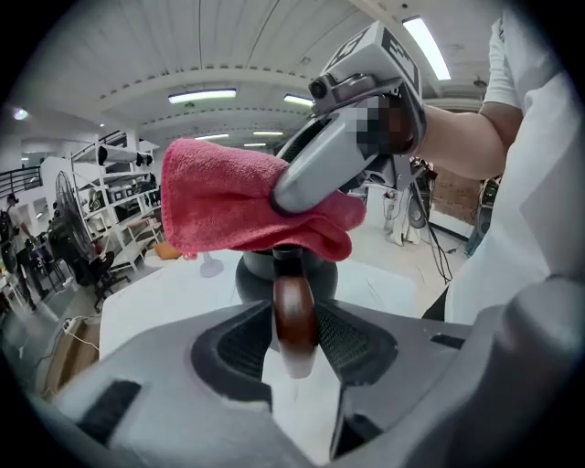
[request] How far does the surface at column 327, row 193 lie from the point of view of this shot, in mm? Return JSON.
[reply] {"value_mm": 99}
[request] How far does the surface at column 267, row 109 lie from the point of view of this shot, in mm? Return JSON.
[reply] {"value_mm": 3285}
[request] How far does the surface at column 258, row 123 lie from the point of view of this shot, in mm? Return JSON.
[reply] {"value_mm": 4285}
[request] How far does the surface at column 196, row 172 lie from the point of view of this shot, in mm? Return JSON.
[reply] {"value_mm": 77}
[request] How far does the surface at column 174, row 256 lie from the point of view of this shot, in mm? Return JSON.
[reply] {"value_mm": 1230}
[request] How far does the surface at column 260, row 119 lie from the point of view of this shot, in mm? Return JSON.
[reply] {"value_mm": 3917}
